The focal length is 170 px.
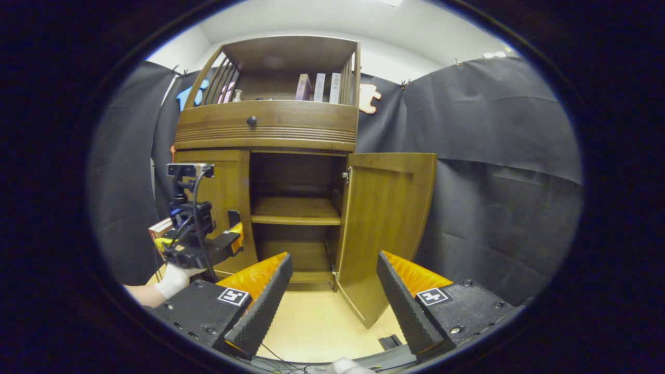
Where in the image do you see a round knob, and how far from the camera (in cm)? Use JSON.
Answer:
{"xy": [251, 121], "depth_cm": 35.8}

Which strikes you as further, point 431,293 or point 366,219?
point 366,219

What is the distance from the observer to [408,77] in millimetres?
997

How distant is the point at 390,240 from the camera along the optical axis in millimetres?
278

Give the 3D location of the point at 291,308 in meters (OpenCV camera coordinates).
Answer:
(-0.154, 0.489, 0.450)

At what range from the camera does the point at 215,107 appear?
330 millimetres

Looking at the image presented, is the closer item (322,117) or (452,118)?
(322,117)

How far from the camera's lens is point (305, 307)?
470 millimetres

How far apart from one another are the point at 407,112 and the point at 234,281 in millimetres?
1417

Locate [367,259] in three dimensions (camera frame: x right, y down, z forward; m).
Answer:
(0.079, 0.182, 0.356)

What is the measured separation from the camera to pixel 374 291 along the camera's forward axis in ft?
1.029

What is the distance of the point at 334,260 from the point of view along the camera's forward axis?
57.4 cm

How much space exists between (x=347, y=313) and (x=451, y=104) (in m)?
1.266

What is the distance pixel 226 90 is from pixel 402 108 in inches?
48.23

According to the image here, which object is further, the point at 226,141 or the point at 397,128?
the point at 397,128

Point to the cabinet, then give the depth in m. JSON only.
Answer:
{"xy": [270, 130], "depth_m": 0.385}

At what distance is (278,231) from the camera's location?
852mm

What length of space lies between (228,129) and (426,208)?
1.627 ft

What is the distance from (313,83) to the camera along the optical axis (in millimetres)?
620
